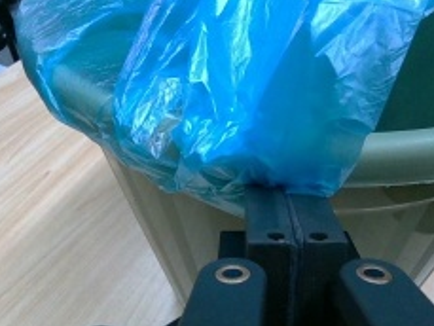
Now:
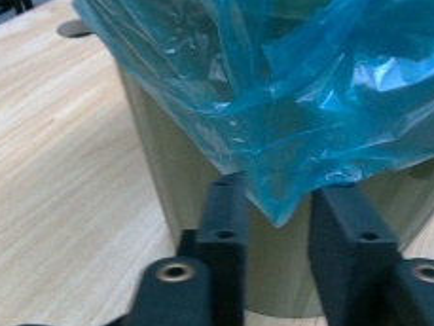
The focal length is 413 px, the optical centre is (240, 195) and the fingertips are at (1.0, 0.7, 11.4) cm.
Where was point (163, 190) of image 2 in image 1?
[153, 242]
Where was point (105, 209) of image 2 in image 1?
[102, 261]
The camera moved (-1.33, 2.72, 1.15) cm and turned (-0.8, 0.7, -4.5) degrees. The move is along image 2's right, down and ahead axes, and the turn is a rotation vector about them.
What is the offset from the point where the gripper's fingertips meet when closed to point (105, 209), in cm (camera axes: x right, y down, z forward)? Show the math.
Same point in image 1: (102, 261)
Lens distortion: small
Corrected for the turn = (102, 261) rotated by (0.8, -0.7, 4.5) degrees = (92, 244)
Shift in y = 244 - 209 = 35 px
Pixels from centre = 244 - 195 = 49 px
Depth = (focal length * move down - pixels from centre * move ahead) / shift = (413 * 2.72 - 49 * 1.15) / 35 = (1123.36 - 56.35) / 35 = 1067.01 / 35 = 30.5 cm
Right of the camera = (x - centre x) * depth / focal length = (105 - 240) * 30.5 / 413 = -10.0 cm
Down from the camera = (y - centre y) * depth / focal length = (209 - 195) * 30.5 / 413 = 1.0 cm
From the fingertips = (right, down, depth) - fingertips = (-10.0, 1.0, 30.5) - (1.0, 0.7, 11.4) = (-11.0, 0.3, 19.1) cm
Between the fingers? no
